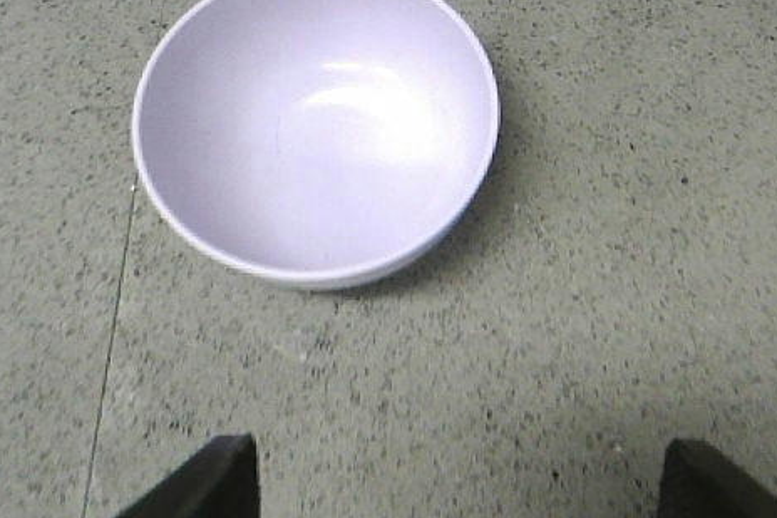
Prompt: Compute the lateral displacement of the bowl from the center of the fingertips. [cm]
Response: 6.0 left

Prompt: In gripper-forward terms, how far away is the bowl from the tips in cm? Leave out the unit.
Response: 25.4

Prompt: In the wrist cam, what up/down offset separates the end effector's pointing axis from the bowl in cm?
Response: 1.0 up

